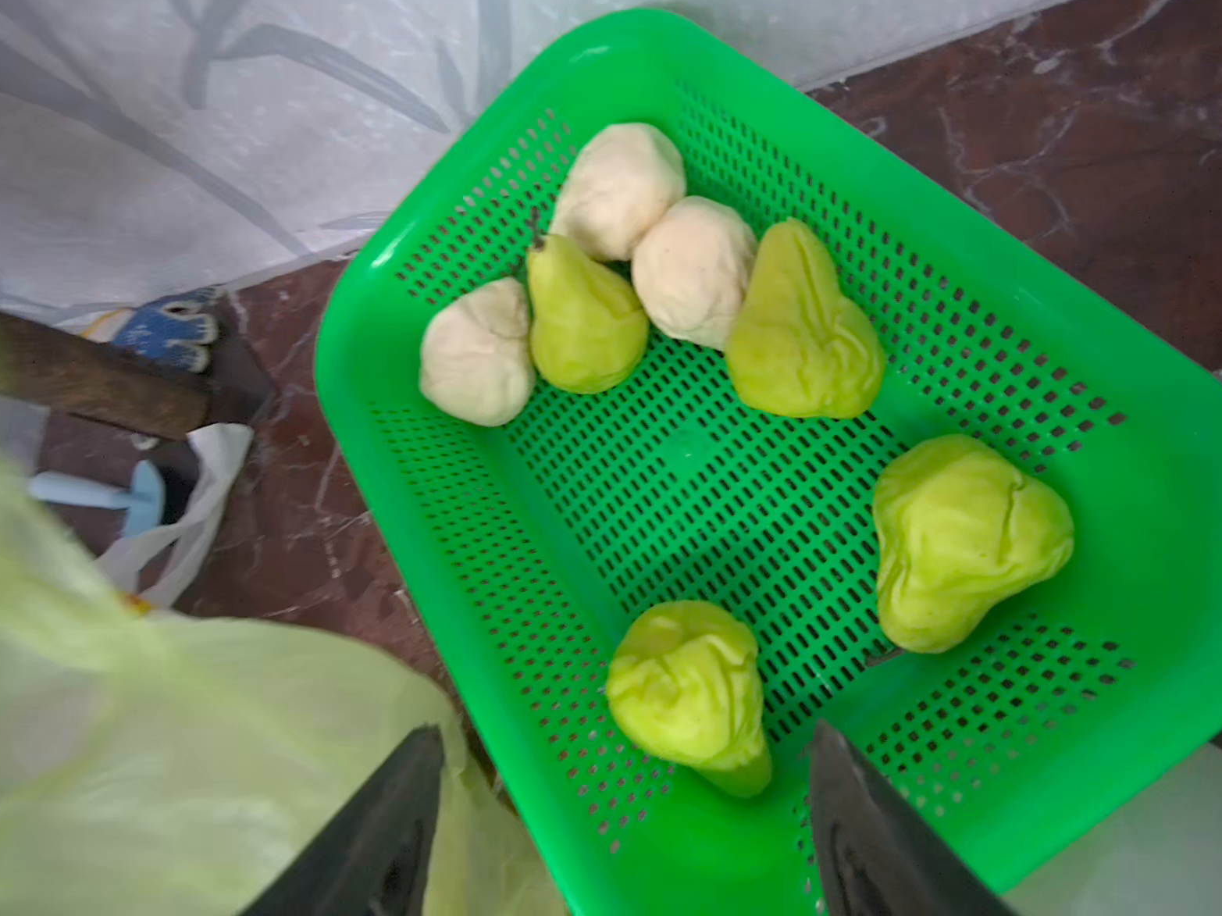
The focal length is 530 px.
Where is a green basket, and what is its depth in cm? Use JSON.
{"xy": [1187, 465], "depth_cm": 16.3}
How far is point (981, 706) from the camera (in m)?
0.202
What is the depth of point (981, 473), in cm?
20.3
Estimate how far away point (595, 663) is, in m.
0.272
